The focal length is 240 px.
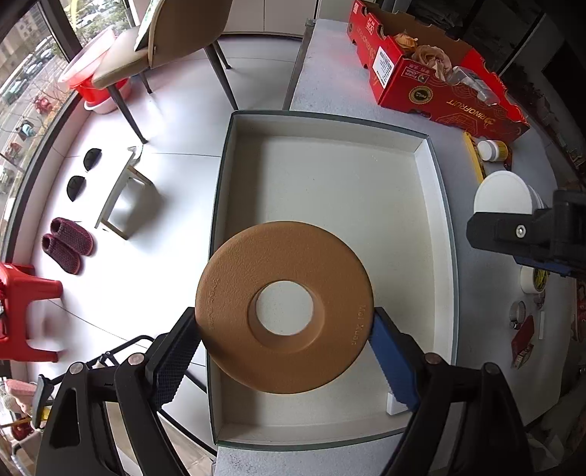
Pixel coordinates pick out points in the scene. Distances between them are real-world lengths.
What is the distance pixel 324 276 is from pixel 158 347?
0.075 meters

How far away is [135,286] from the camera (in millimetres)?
638

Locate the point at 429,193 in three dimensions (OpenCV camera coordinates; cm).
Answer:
(13.9, -4.7, 20.8)

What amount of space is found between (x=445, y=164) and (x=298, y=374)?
11.27 inches

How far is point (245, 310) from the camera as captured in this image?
9.5 cm

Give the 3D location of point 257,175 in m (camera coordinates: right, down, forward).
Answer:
(-0.032, -0.056, 0.202)

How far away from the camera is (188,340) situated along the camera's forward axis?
8.8 cm

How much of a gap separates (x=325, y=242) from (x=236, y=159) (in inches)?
5.64

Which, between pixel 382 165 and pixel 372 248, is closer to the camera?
pixel 372 248

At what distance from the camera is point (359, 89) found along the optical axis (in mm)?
258

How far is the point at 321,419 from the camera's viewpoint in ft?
0.503

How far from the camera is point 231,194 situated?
19.4 centimetres

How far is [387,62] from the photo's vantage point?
0.663ft

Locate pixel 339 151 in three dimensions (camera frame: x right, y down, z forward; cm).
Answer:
(4.7, -8.6, 21.8)

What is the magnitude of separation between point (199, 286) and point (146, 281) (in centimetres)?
71.1

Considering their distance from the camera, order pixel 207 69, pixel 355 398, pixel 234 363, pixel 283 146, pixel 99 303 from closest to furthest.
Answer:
1. pixel 234 363
2. pixel 355 398
3. pixel 283 146
4. pixel 99 303
5. pixel 207 69

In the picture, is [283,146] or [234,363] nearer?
[234,363]

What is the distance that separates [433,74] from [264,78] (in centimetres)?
99.2

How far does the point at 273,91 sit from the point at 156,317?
101.3 cm

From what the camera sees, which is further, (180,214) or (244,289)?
(180,214)

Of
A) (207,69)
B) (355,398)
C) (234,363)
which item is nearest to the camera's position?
(234,363)

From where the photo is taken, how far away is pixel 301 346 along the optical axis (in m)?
0.097

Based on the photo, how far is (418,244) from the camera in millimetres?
201
